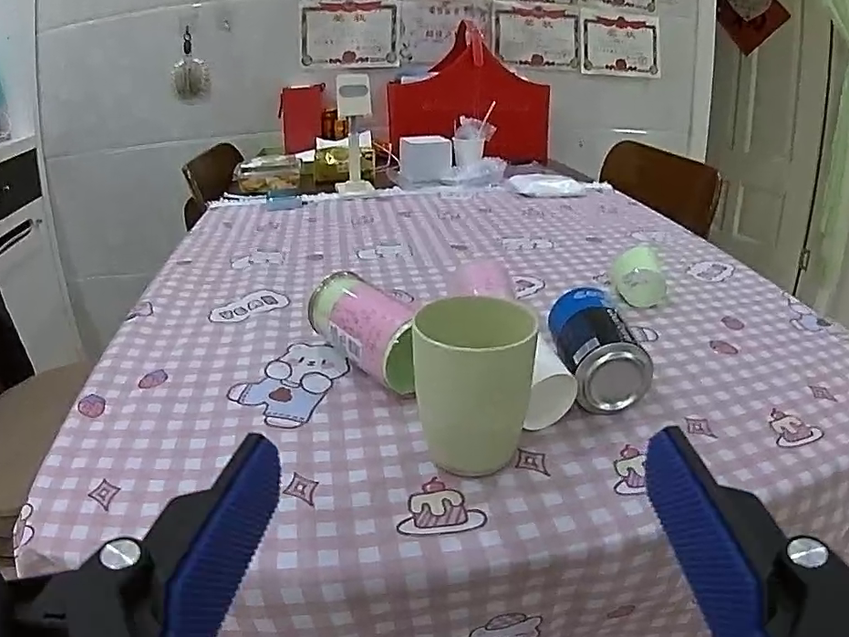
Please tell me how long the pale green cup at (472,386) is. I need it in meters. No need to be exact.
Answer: 0.12
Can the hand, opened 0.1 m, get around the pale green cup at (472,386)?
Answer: Yes
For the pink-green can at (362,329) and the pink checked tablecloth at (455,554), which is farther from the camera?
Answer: pink-green can
